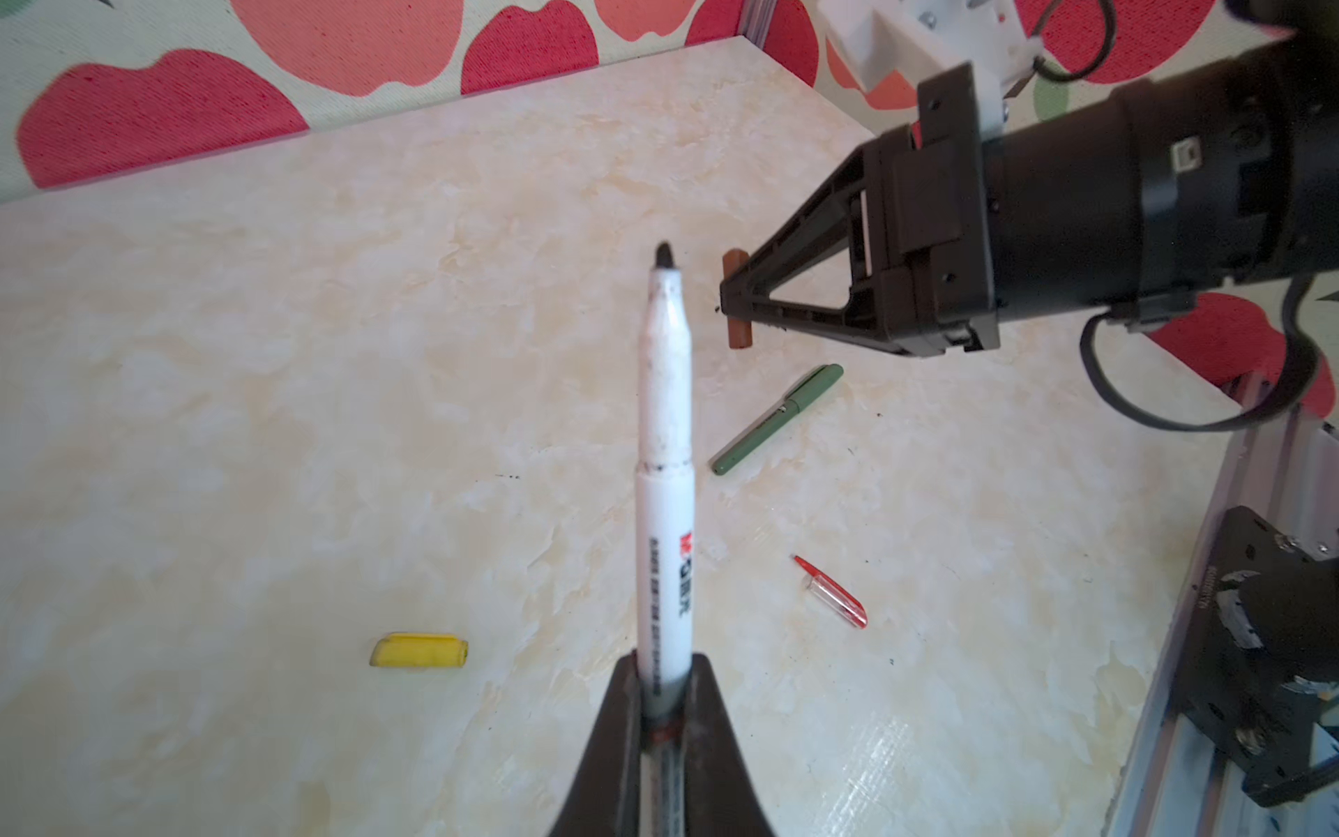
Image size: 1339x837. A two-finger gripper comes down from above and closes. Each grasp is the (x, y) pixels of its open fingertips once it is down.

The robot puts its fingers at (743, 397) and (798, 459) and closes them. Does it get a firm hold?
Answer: Yes

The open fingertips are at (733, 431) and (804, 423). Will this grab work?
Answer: No

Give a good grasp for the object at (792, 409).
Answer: [[764, 402], [796, 436]]

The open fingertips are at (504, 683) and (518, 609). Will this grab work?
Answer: No

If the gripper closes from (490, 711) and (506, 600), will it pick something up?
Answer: No

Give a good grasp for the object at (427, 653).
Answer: [[414, 694], [434, 610]]

